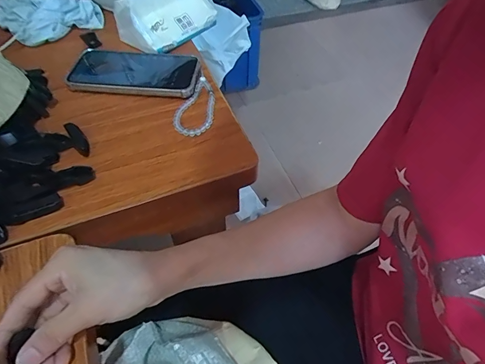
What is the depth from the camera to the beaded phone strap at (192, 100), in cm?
45.4
